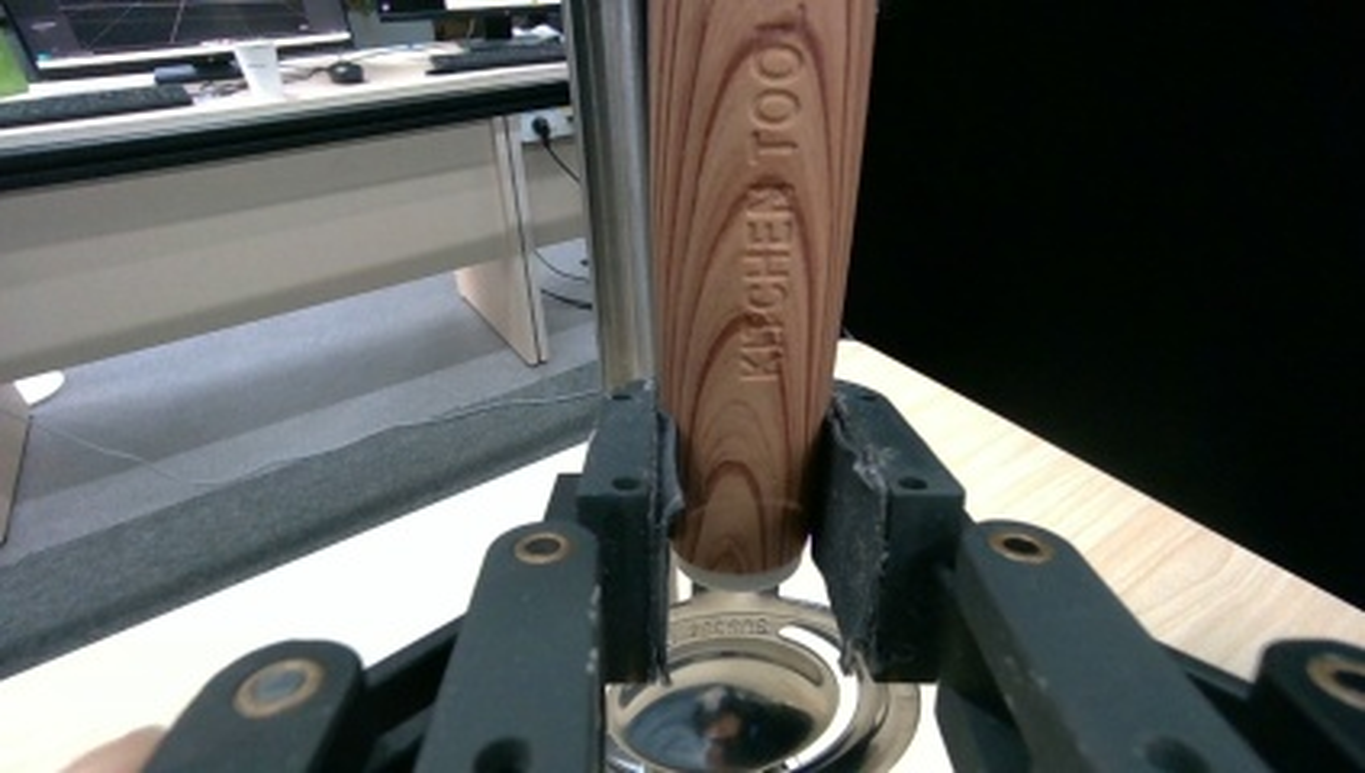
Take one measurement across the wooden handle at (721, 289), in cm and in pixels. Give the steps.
Physical size ≈ 2.4 cm
Edges: (655, 289), (845, 289)
Size in pixels = 845 − 655 = 190 px
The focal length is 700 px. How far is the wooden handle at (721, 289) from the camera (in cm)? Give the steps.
Depth = focal length × physical size ÷ size in pixels = 700 × 2.4 ÷ 190 = 8.8 cm
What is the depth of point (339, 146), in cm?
135.8
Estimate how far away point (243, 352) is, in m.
1.930
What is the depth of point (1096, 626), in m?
0.061
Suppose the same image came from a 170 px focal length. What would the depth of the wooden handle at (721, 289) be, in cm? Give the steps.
Depth = focal length × physical size ÷ size in pixels = 170 × 2.4 ÷ 190 = 2.1 cm
